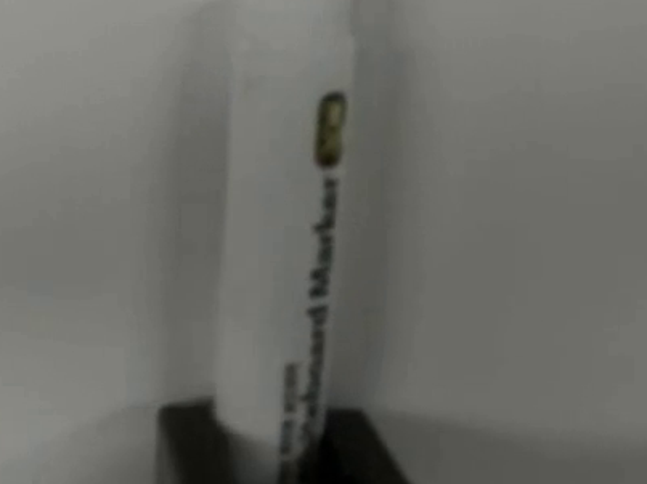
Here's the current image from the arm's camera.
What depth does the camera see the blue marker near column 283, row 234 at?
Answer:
approximately 151 mm
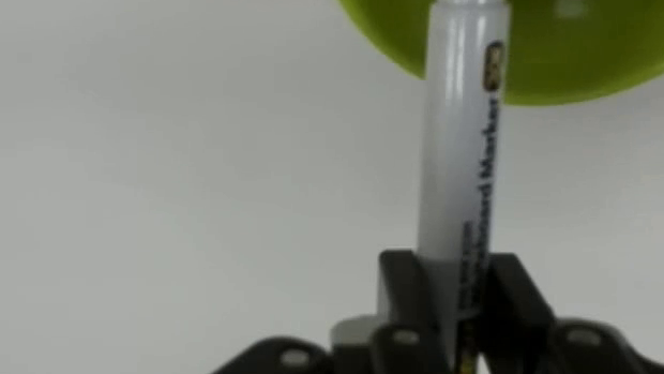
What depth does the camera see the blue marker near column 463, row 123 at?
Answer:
approximately 148 mm
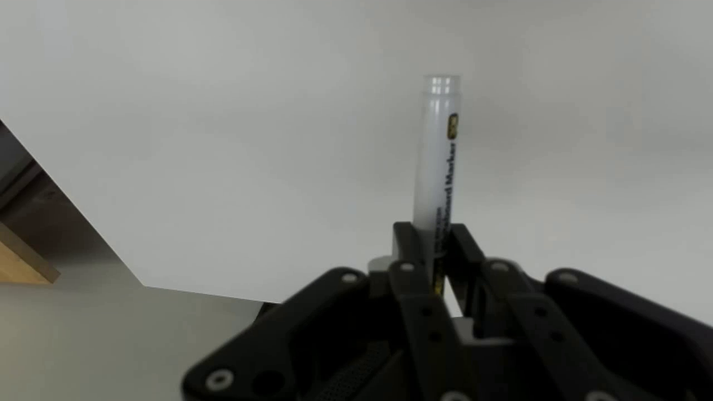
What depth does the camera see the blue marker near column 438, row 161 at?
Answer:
approximately 149 mm
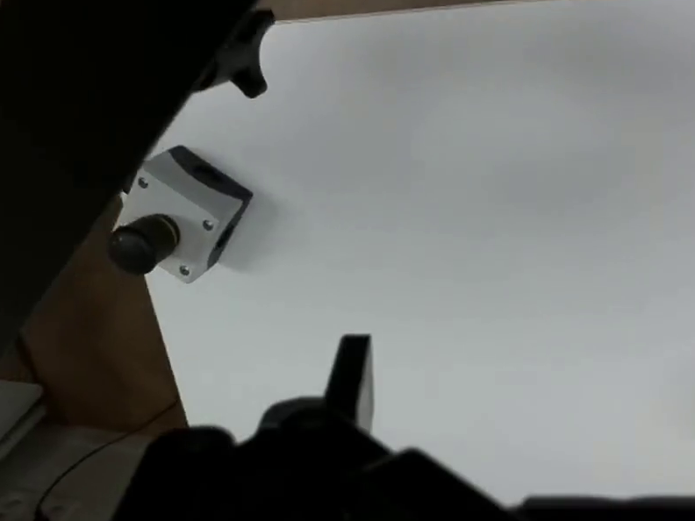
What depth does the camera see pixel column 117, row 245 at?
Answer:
approximately 487 mm
